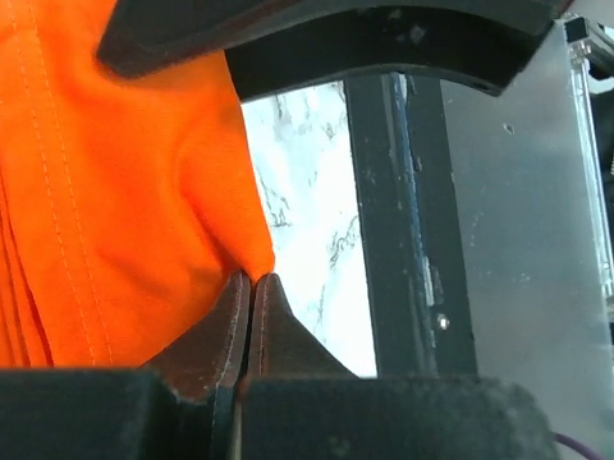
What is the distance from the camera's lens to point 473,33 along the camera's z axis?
7.05 inches

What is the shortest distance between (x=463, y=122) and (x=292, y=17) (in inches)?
13.72

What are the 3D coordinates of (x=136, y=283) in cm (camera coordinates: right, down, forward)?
(-5.1, 1.6, 14.6)

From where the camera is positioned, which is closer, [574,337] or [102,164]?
[102,164]

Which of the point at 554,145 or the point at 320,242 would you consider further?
the point at 554,145

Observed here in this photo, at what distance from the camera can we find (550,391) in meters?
0.52

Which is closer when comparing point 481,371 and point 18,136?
point 18,136

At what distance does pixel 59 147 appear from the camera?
0.14 meters

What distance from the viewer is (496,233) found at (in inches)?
18.29

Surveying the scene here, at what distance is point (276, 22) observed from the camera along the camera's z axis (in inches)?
4.96

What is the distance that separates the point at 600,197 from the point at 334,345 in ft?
2.00

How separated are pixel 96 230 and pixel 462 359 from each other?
1.053 ft

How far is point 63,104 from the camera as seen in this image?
0.14m

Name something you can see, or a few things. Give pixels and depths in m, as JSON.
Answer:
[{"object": "fabric", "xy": [59, 166], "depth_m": 0.143}]

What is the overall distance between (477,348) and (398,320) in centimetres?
11.1

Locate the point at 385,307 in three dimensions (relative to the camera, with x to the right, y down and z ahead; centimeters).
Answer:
(5.1, 5.0, 33.0)

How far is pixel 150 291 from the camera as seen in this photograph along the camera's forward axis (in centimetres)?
14.6

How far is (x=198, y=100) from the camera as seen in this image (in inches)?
5.85
